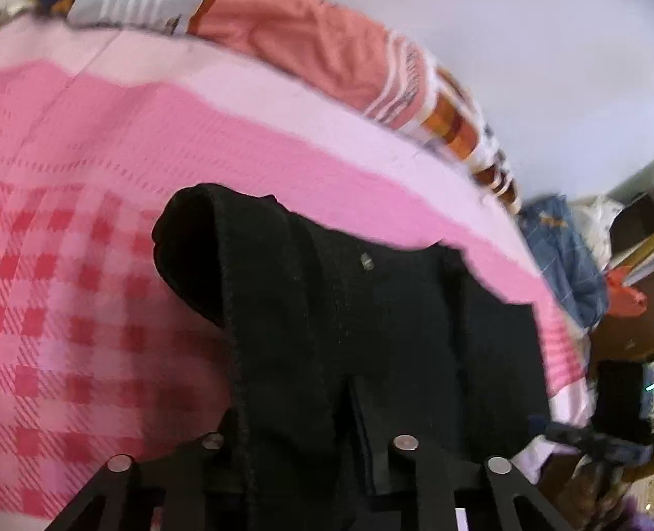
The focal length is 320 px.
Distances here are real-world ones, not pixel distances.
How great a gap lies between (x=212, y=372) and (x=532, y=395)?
0.391 meters

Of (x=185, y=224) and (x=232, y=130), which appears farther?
(x=232, y=130)

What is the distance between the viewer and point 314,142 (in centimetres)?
30.6

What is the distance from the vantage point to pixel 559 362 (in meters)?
0.564

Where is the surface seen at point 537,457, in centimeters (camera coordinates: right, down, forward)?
(30.6, 25.7, 31.0)

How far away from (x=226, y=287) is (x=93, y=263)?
0.311ft

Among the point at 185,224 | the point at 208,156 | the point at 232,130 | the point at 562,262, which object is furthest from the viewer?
the point at 562,262

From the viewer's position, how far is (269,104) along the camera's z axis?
29.4 cm

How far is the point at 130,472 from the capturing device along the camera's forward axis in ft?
0.179

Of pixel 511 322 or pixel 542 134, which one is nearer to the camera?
pixel 511 322

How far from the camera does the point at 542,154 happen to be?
807 mm

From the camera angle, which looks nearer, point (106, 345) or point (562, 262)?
point (106, 345)

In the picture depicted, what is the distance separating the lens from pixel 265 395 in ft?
0.260

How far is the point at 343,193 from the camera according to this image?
0.945 feet

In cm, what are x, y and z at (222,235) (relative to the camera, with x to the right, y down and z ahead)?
(-3.1, -0.9, 9.1)

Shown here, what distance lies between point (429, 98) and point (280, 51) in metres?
0.242

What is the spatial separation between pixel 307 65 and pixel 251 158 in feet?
0.749

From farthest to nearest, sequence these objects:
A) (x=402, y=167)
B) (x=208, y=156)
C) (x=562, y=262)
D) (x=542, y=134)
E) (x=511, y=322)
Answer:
(x=562, y=262), (x=542, y=134), (x=402, y=167), (x=511, y=322), (x=208, y=156)

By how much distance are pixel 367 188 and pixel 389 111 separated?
0.210 meters

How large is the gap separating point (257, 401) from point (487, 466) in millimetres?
65

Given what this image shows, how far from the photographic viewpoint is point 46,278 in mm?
105

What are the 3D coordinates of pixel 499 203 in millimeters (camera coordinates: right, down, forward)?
(472, -180, 763)

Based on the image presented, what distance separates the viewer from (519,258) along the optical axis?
2.168 ft
